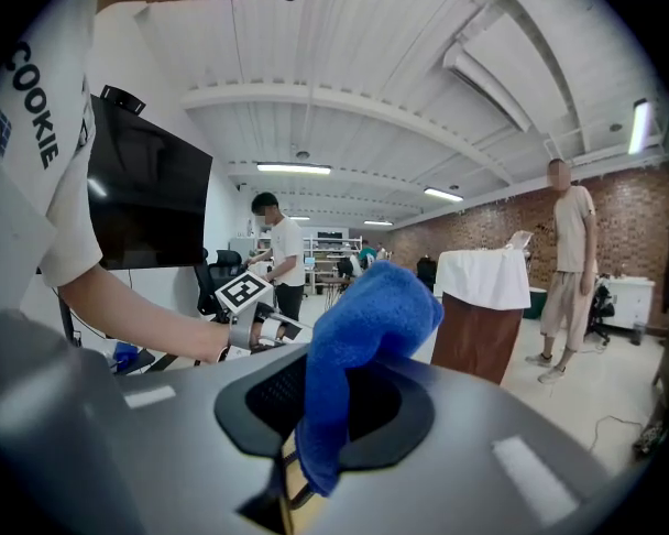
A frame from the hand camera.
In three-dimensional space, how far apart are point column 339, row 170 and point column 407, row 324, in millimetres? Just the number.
3691
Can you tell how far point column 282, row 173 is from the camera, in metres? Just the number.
3.073
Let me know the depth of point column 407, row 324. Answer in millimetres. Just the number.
76
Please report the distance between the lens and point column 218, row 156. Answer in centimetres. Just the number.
217.0
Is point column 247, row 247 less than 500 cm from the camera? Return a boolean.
true
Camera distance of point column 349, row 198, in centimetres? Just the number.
426.2
